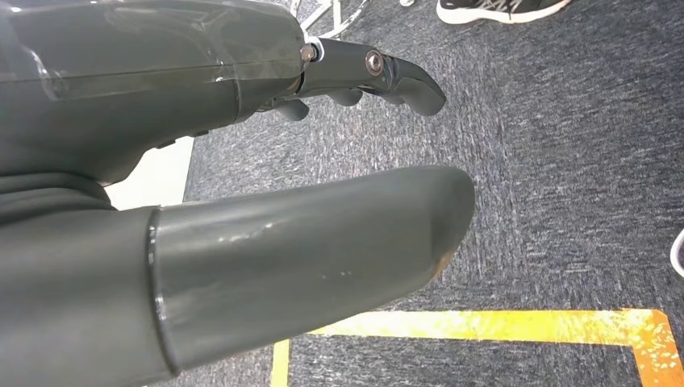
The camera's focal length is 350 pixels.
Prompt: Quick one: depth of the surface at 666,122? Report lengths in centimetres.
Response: 51.2 centimetres, roughly.

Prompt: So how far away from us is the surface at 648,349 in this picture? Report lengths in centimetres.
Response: Maybe 45.1 centimetres.

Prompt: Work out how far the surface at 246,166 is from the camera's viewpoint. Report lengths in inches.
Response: The depth is 39.9 inches.

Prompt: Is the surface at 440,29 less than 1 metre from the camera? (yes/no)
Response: yes

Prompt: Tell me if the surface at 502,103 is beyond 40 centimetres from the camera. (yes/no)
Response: yes

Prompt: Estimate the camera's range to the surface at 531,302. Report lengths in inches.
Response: Depth: 21.1 inches.

